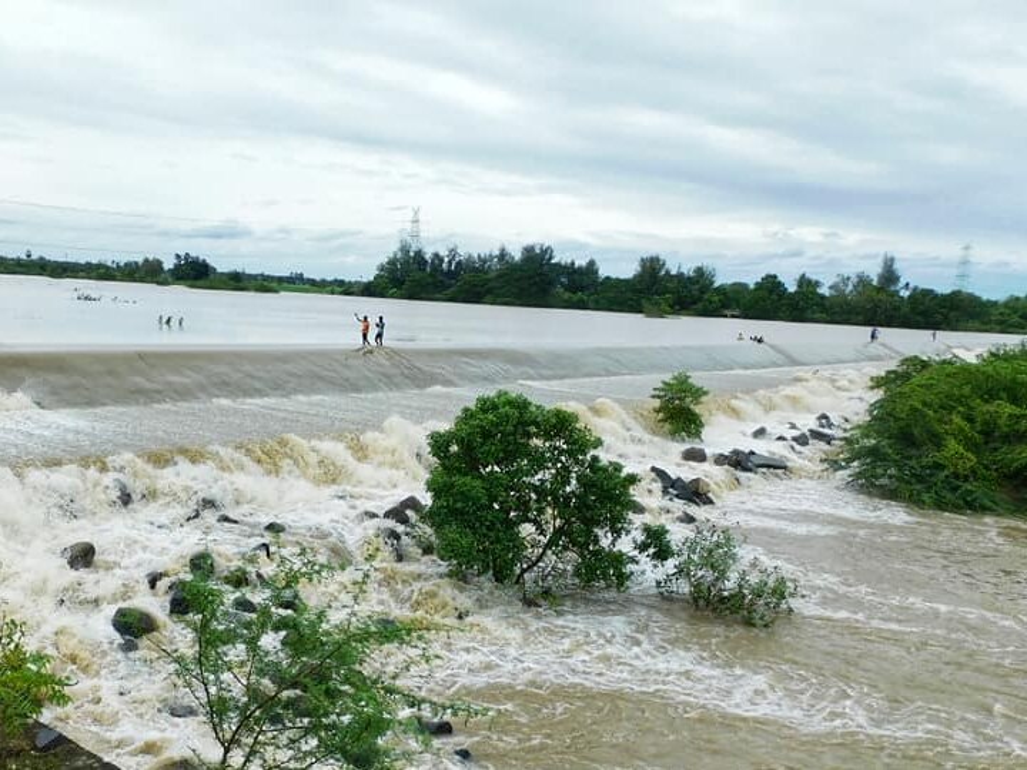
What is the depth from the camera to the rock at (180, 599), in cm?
882.8
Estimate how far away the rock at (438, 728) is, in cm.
728.9
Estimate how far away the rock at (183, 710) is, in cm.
713.7
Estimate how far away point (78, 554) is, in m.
9.469
